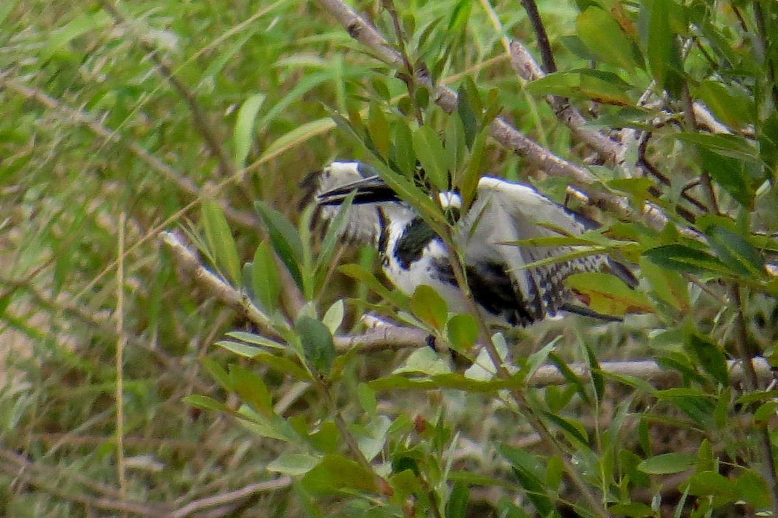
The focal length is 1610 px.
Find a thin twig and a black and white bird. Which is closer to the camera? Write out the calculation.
Thin twig: pixel (120, 359), depth ≈ 136.1 cm
Black and white bird: pixel (475, 243), depth ≈ 155.6 cm
Comparison: 136.1 < 155.6
Closer: thin twig
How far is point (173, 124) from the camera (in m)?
1.450
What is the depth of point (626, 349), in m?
1.432
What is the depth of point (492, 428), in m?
1.443
